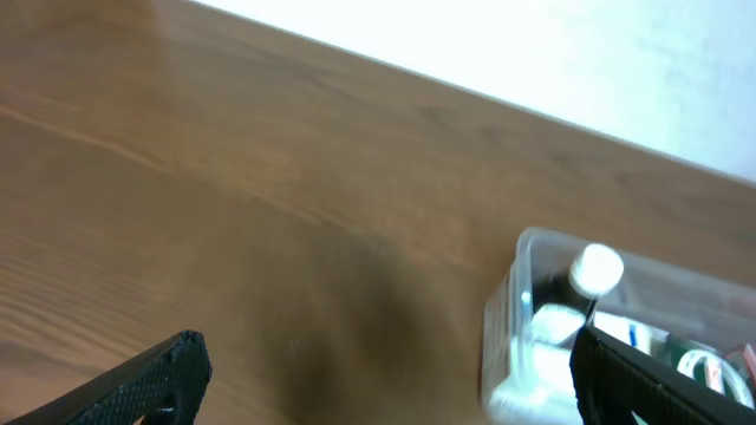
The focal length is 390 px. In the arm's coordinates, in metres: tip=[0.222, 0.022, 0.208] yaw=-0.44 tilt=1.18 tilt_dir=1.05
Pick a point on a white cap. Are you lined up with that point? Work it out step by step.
White cap: pixel (597, 269)
Where the gripper would land if it went straight down: below the picture
Gap right in the picture ≈ 0.178 m
Gap up in the picture ≈ 0.112 m
Picture right, in the arm's axes = (cos(yaw), sin(yaw)) = (cos(-0.44), sin(-0.44)) = (0.905, -0.426)
Picture up, in the arm's axes = (-sin(yaw), cos(yaw)) = (0.426, 0.905)
Move = gap right × picture right + gap up × picture up = 0.178 × (0.905, -0.426) + 0.112 × (0.426, 0.905) = (0.209, 0.026) m
New position = tip + move = (0.222, 0.022) + (0.209, 0.026) = (0.431, 0.048) m
Length of the move = √(0.209² + 0.026²) = 0.211 m
Lined up (within 0.02 m)? 0.211 ≥ 0.02, so no
